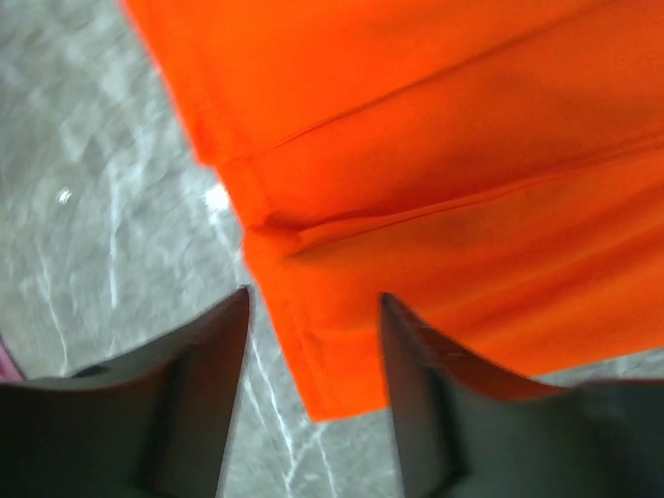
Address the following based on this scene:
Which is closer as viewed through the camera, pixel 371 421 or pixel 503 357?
pixel 503 357

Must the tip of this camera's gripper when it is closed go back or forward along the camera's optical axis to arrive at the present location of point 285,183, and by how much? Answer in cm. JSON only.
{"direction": "forward", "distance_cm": 3.9}

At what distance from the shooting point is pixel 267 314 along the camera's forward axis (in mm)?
216

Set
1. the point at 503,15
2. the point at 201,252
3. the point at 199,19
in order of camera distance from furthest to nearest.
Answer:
the point at 201,252 → the point at 199,19 → the point at 503,15

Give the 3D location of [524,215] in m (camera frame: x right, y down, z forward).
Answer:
(0.081, -0.015, 0.169)

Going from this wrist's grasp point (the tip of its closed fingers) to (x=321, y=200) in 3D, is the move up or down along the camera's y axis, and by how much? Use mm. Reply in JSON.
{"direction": "up", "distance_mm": 41}

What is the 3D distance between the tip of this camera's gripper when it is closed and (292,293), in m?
0.050

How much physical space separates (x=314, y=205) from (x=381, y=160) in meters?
0.037

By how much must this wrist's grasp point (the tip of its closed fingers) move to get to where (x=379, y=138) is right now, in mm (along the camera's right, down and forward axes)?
(27, -66, 25)

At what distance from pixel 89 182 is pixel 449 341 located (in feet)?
0.655

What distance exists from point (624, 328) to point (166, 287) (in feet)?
0.734

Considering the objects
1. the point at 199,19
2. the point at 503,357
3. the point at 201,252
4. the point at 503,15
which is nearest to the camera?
the point at 503,15

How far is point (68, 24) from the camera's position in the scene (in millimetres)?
186

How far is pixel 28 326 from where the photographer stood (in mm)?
249

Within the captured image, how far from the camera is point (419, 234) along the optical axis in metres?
0.181

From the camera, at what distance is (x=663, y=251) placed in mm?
164

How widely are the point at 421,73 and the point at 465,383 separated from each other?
133 millimetres

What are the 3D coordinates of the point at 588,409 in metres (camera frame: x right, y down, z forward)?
(0.021, 0.013, 0.032)

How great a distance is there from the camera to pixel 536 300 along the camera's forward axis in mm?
179

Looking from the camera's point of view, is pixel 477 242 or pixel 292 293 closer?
pixel 477 242

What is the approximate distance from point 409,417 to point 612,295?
0.136m

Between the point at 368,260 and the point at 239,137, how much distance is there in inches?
3.21

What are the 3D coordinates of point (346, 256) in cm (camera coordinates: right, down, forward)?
(0.7, 0.2, 18.8)

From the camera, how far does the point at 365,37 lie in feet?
0.527

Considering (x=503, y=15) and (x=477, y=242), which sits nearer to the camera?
(x=503, y=15)

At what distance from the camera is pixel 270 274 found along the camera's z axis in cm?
19.5

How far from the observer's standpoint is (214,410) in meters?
0.100
